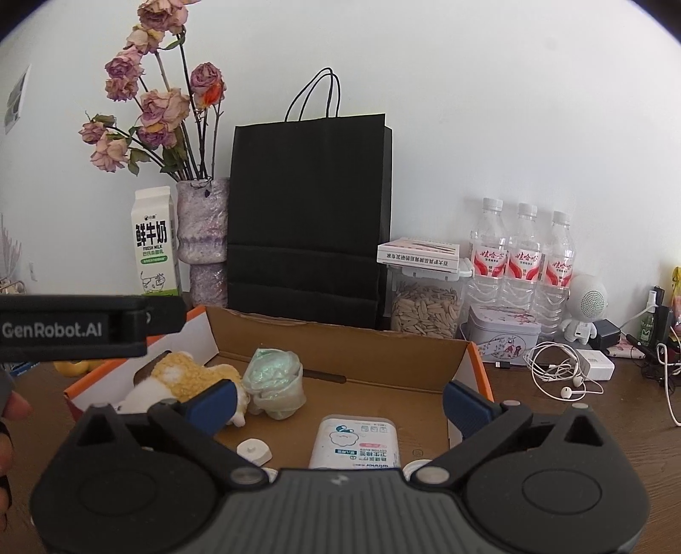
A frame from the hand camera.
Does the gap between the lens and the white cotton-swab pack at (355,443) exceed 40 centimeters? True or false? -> false
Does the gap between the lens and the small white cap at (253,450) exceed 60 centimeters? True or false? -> false
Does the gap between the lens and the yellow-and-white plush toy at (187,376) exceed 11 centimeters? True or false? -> true
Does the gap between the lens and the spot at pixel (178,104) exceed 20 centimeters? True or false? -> true
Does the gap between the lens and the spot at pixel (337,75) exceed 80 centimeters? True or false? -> false
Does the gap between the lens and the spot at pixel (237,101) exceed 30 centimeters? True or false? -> true
